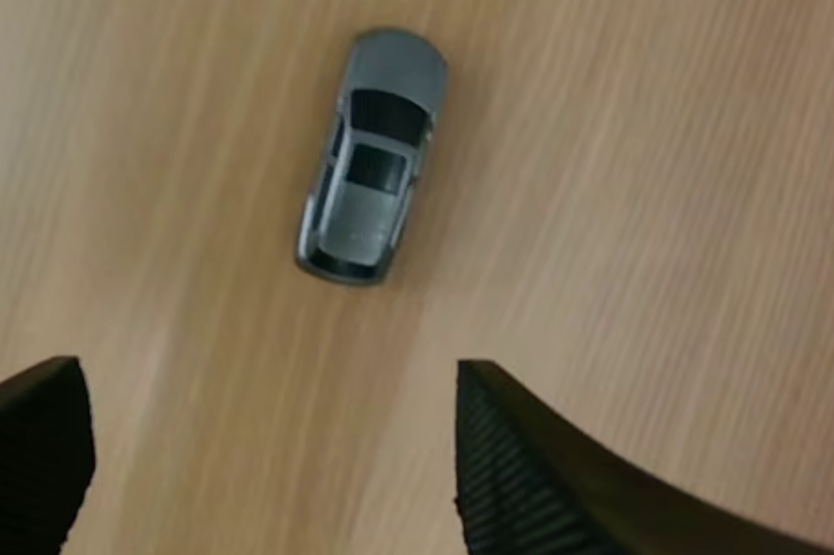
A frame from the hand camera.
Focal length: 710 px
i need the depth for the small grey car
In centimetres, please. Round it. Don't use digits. Eighteen centimetres.
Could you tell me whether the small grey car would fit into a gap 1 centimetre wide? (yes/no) No.
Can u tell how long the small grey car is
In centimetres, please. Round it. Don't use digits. Seven centimetres.
